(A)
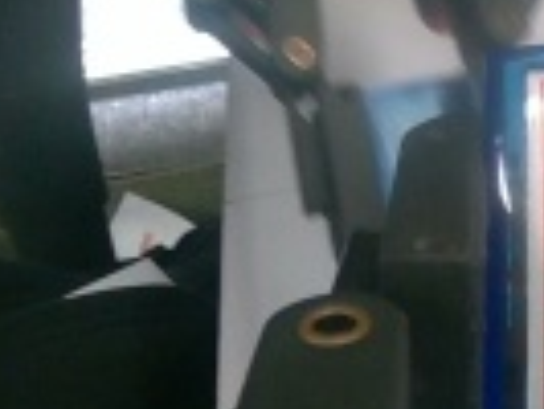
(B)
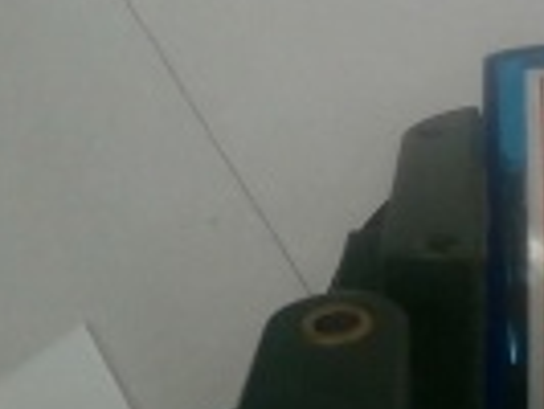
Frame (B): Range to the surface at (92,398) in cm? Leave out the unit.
16.7
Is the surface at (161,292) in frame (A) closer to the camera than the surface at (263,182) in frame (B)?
no
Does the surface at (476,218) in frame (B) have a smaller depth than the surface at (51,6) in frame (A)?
yes
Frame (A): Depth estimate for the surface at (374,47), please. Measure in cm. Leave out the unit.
36.9
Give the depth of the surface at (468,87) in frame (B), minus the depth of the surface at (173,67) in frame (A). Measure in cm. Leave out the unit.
-126.6
